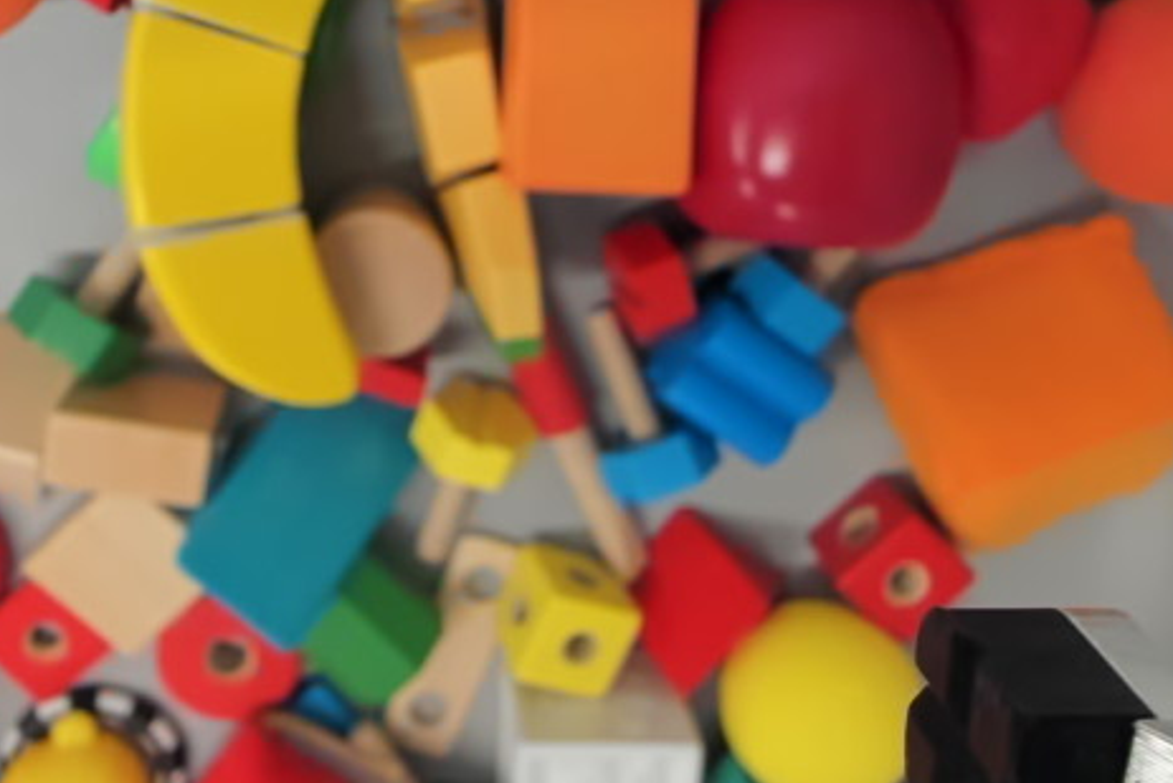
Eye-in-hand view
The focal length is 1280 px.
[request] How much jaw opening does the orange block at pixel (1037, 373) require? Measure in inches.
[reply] 3.2
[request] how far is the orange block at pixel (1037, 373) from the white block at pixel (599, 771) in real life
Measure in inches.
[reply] 6.9
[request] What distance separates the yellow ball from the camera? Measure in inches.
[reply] 15.0
